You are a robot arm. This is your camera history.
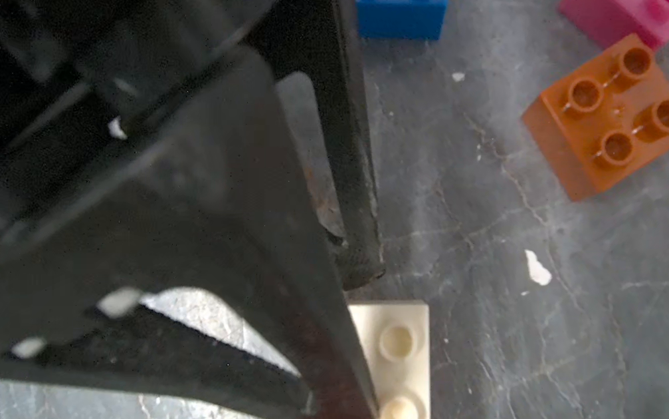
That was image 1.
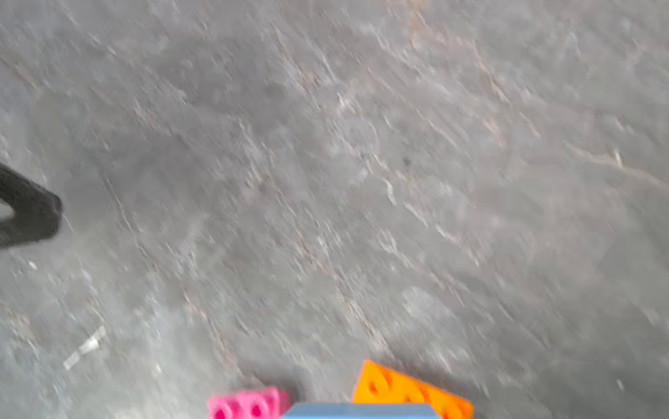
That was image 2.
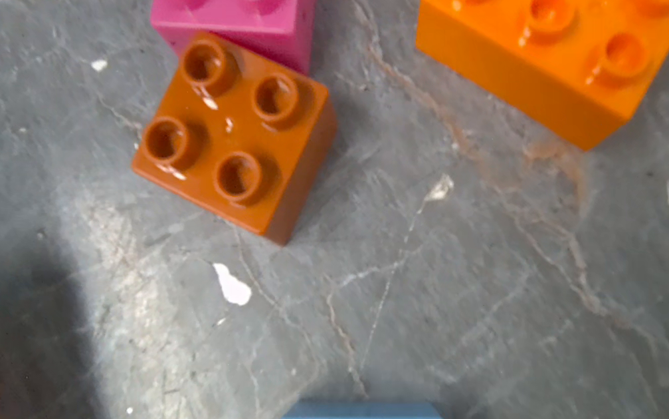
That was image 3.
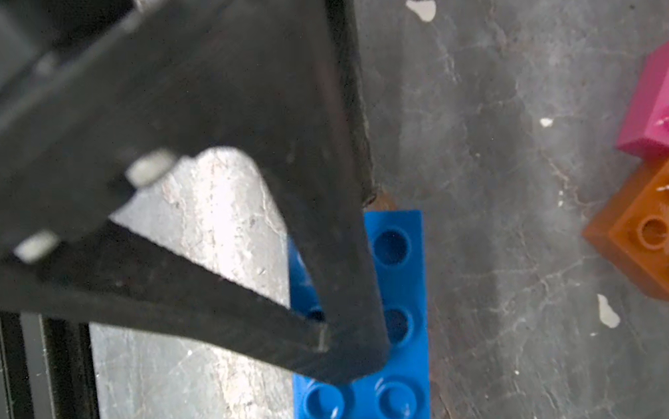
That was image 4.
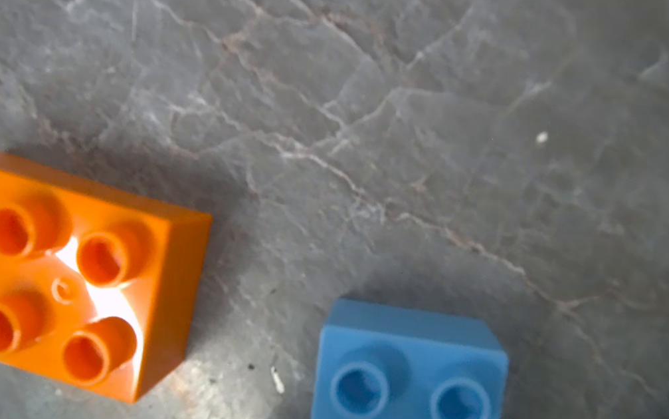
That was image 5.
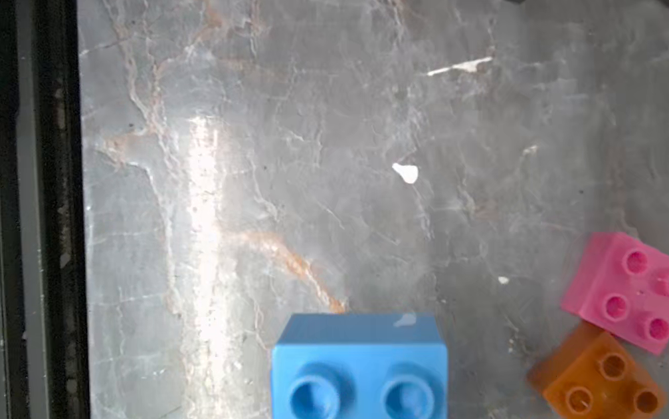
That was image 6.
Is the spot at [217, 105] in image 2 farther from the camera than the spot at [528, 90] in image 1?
Yes
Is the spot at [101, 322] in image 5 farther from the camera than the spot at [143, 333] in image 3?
No
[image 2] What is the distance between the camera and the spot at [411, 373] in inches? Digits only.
8.0
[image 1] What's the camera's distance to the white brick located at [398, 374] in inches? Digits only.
4.1
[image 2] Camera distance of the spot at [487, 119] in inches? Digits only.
9.7
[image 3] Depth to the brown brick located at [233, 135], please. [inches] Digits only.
3.7
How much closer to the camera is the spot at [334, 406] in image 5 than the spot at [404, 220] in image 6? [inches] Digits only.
4.1
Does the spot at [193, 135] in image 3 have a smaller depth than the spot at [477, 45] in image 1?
Yes
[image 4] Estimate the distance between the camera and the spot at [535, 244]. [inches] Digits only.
5.9
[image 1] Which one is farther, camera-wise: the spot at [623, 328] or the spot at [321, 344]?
spot at [623, 328]
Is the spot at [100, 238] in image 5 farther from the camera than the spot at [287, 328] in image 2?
No
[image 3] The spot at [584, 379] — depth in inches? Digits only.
3.7
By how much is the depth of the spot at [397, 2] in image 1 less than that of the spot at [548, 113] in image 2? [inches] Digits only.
4.2
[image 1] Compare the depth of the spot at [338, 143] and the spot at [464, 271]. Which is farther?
spot at [464, 271]
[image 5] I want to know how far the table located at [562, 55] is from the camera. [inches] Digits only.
3.4
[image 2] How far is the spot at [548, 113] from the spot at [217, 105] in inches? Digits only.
7.5
